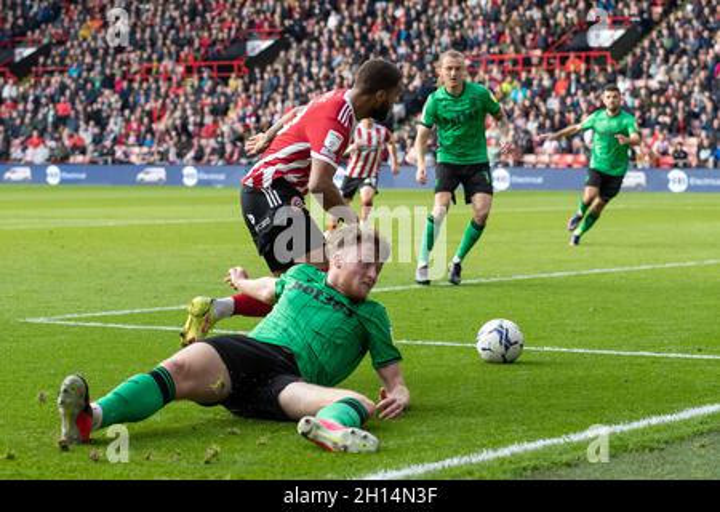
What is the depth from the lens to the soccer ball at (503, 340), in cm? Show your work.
Edges: (475, 341), (524, 341)
True size across the view ≈ 30.8 cm
Apparent size = 524 − 475 = 49 px
Focal length ≈ 1410 px
Depth = focal length × true size ÷ apparent size = 1410 × 30.8 ÷ 49 = 886.3 cm
